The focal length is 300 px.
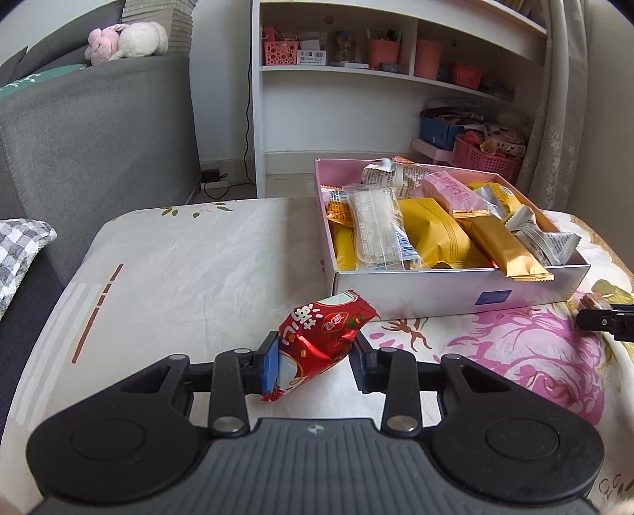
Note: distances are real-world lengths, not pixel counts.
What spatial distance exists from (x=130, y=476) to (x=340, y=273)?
149 mm

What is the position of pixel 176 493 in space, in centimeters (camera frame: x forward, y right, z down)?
(3.7, -2.5, 4.0)

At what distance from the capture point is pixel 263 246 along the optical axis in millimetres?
262

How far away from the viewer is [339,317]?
0.435 ft

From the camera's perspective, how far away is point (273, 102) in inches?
37.91

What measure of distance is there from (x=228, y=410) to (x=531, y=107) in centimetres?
123.1

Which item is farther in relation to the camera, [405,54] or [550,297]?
[405,54]

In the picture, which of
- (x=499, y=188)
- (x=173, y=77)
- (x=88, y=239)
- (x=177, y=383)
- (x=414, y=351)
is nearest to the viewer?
(x=177, y=383)

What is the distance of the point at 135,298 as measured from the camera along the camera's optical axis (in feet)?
0.678

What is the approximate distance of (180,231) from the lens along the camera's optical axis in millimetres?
277

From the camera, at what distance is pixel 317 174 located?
0.931 feet

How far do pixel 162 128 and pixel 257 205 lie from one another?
0.523 meters

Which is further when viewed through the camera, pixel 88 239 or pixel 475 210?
pixel 88 239

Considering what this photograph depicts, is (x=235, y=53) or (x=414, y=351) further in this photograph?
(x=235, y=53)

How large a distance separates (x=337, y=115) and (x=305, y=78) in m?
0.196

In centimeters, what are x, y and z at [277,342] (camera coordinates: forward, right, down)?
(13.4, -1.7, 3.4)

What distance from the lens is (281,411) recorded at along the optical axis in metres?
0.151

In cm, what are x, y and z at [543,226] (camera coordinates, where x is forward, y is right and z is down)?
(25.1, 25.3, -4.7)

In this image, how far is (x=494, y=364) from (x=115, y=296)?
29.9cm

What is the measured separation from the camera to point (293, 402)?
15.6cm

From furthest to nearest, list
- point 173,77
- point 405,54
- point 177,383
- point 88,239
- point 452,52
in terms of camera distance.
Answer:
point 452,52
point 405,54
point 173,77
point 88,239
point 177,383

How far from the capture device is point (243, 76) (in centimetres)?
84.5

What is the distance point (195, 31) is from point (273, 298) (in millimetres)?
1029
